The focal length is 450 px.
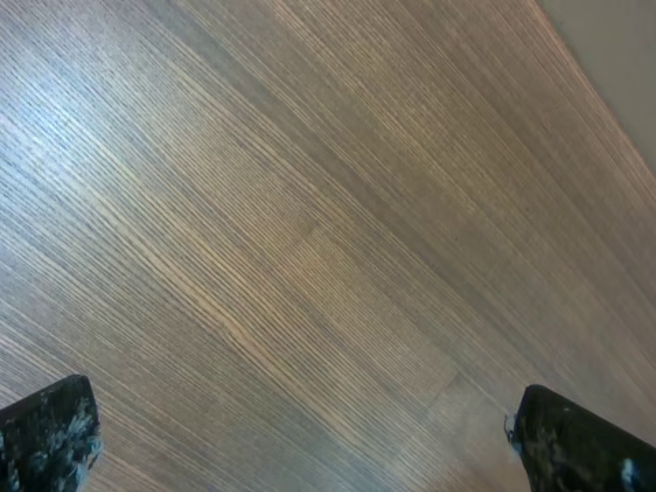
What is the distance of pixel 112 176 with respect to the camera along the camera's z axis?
265 mm

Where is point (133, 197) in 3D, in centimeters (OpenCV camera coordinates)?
(-12.1, -3.0, 26.9)

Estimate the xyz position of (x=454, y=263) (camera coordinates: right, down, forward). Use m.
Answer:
(0.099, 0.013, 0.354)

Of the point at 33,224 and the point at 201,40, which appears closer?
the point at 33,224

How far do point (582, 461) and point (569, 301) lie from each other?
0.36 m

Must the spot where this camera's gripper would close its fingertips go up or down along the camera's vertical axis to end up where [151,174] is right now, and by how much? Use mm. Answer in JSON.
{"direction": "up", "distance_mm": 79}

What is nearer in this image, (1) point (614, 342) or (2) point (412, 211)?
(2) point (412, 211)

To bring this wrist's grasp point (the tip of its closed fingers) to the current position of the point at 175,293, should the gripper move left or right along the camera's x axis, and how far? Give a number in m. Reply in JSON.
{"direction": "left", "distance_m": 0.092}

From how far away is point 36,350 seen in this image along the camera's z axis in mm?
248

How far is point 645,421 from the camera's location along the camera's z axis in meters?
0.43

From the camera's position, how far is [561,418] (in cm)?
8.2

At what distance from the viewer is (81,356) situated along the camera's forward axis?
0.842 feet

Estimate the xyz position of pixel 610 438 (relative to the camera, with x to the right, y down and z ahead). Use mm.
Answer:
(44, 30, 71)

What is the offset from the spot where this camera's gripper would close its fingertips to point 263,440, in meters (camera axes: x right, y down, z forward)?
(-0.039, 0.097, 0.200)

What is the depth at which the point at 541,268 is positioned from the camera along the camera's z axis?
1.267 ft

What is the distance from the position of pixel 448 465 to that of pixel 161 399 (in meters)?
0.23

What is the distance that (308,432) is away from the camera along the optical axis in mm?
307

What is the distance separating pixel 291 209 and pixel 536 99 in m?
0.24

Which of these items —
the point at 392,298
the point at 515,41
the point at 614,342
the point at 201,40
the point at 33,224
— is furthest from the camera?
the point at 614,342

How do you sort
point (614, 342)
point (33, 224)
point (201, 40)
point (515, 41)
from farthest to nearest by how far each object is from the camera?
point (614, 342), point (515, 41), point (201, 40), point (33, 224)

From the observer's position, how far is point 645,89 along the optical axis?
390 millimetres

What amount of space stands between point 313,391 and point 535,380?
0.20 m

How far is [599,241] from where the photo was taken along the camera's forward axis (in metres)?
0.41

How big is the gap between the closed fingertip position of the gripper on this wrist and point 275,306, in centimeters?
20.8

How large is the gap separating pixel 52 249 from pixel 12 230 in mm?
23

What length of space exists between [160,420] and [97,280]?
95 mm

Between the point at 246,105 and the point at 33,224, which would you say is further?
the point at 246,105
